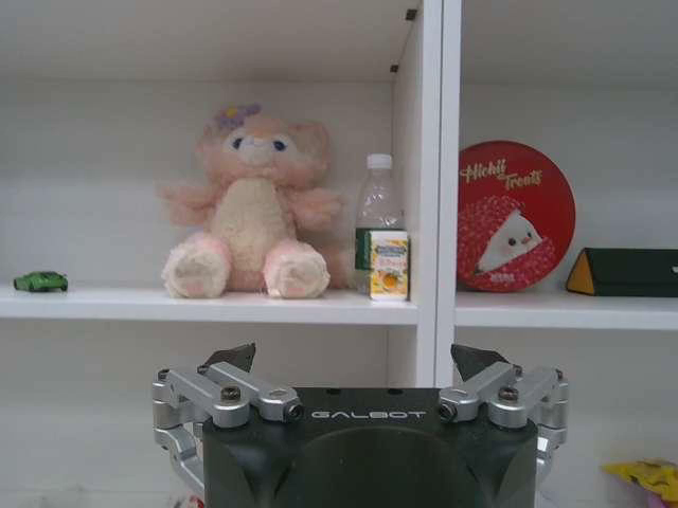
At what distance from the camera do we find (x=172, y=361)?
2.184 ft

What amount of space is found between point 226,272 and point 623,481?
0.719 metres

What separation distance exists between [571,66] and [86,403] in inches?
35.66

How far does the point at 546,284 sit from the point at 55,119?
825 millimetres

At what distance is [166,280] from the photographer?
0.462 meters

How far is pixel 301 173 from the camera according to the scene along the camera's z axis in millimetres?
577

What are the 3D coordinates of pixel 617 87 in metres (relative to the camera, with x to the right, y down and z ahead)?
(0.448, -0.270, 0.649)

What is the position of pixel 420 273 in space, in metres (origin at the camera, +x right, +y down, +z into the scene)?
(0.089, 0.017, 0.428)

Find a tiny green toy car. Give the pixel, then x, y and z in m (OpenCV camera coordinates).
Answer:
(41, 279), at (-0.350, 0.027, 0.491)

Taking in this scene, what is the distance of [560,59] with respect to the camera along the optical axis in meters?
0.564

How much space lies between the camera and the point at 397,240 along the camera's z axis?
46.9 cm

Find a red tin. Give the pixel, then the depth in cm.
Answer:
(516, 217), 58.7 cm

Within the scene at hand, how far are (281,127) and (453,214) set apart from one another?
283 mm

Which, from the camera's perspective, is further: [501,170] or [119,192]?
[119,192]

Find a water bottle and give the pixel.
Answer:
(378, 222)

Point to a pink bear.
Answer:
[255,212]

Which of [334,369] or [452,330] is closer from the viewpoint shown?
[452,330]

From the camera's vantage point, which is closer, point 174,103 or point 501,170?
point 501,170

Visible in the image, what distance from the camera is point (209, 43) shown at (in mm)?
537

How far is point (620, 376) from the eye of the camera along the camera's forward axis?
67.0cm

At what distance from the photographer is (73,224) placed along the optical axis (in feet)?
2.182
